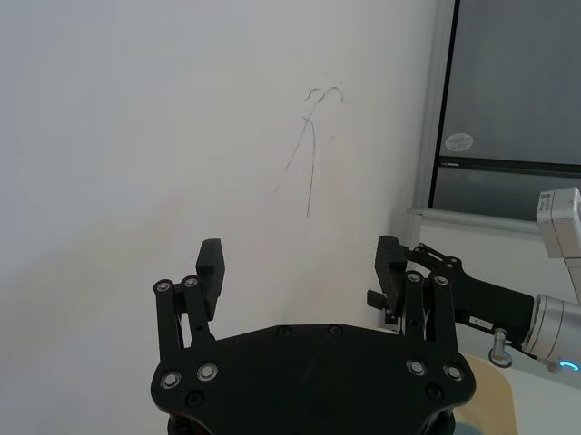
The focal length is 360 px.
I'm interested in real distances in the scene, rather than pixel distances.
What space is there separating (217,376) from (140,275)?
0.140 metres

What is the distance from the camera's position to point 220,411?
108mm

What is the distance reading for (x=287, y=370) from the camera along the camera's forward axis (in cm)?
12.0

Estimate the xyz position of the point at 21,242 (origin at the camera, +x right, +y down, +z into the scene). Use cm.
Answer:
(-13.1, 1.2, 17.2)

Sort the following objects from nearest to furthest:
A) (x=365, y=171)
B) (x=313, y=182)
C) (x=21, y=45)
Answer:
(x=21, y=45)
(x=313, y=182)
(x=365, y=171)

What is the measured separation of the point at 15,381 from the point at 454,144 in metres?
1.087

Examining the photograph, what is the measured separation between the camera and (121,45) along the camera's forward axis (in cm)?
19.9

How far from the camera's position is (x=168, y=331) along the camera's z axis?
5.71 inches

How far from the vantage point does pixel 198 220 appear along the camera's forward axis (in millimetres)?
277

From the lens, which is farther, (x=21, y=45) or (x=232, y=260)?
(x=232, y=260)

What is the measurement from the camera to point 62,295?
19.2 centimetres

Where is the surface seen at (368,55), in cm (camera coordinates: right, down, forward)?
(11.8, -24.7, 53.7)

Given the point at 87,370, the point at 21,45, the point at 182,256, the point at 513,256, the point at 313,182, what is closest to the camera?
the point at 21,45

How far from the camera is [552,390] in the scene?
852 mm

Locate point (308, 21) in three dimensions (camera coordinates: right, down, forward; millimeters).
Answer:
(19, -206, 370)

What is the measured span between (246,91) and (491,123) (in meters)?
0.907

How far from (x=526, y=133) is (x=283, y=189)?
34.12 inches

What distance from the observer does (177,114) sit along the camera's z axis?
243 millimetres

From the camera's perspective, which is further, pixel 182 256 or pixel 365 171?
pixel 365 171

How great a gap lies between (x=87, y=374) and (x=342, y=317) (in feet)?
1.584

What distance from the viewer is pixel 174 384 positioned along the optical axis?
117 millimetres

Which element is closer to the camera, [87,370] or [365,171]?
[87,370]

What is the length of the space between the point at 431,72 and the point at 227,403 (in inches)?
40.14
